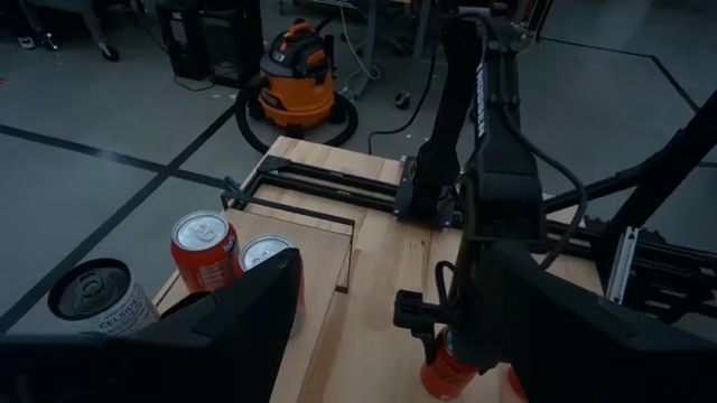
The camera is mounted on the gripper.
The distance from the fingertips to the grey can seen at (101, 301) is 26.2cm.
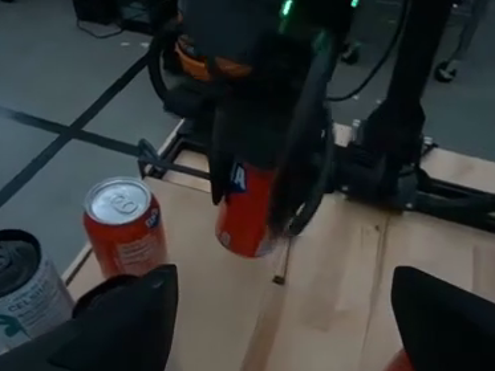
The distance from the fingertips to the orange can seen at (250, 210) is 26.9cm.
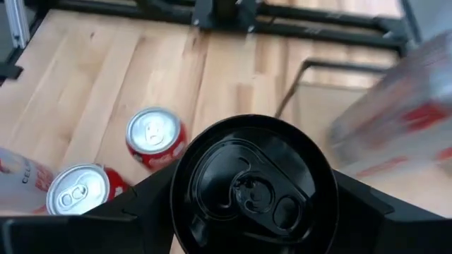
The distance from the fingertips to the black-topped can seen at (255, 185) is 2.9cm.
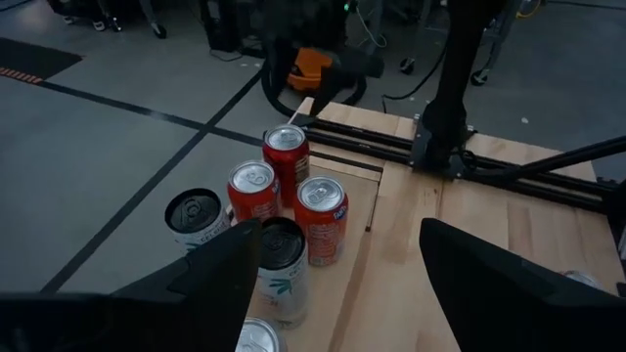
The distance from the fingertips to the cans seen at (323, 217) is 24.0cm.
